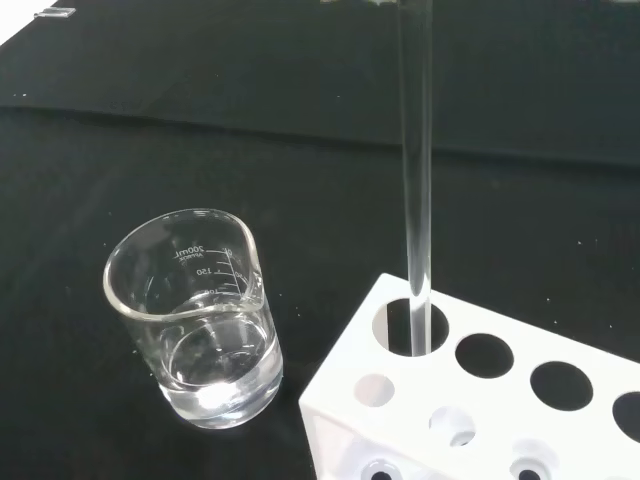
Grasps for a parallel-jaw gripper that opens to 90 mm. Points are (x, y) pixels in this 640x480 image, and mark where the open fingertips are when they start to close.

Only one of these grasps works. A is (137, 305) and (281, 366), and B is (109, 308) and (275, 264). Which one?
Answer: B

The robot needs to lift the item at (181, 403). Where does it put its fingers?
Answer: [[101, 338], [282, 266]]

